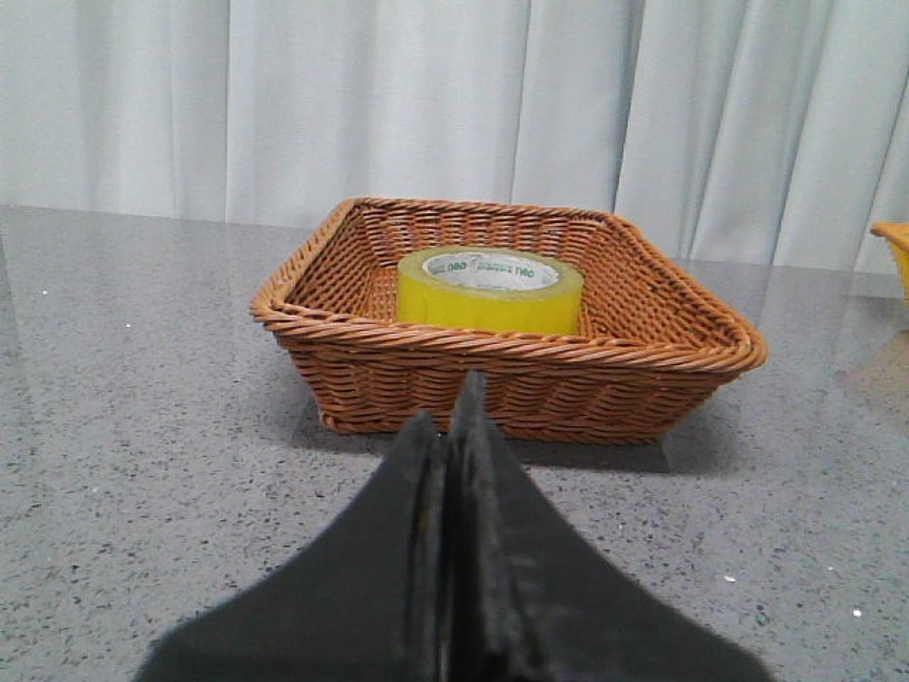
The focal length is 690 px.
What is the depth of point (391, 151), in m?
0.758
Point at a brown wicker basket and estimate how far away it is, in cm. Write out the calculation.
Position in the image: (570, 391)
Edges: (251, 309), (758, 332)
Apparent span = √((758 − 251)² + (332 − 309)²) = 508 px
Actual span ≈ 23.8 cm
Depth = focal length × actual span ÷ apparent span = 690 × 23.8 ÷ 508 = 32.3 cm
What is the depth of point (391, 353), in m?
0.305
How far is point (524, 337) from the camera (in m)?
0.306
